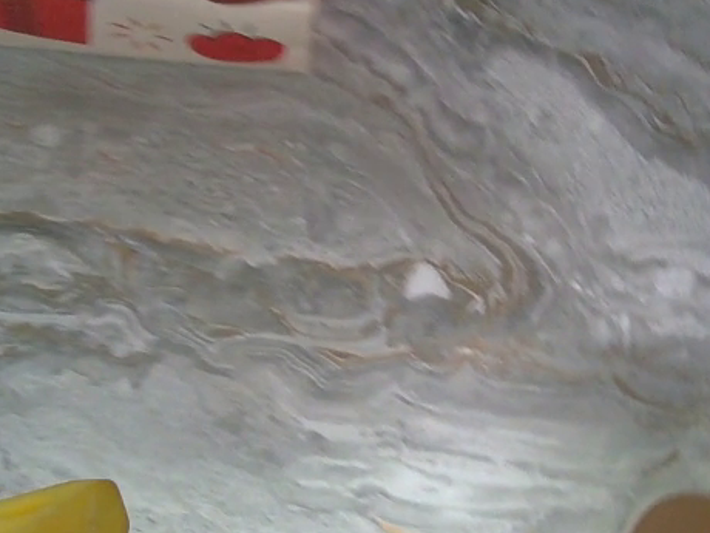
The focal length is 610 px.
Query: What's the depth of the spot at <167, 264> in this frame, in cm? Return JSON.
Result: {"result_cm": 28}
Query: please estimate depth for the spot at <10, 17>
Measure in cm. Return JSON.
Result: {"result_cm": 26}
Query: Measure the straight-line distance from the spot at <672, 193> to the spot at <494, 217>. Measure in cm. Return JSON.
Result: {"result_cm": 10}
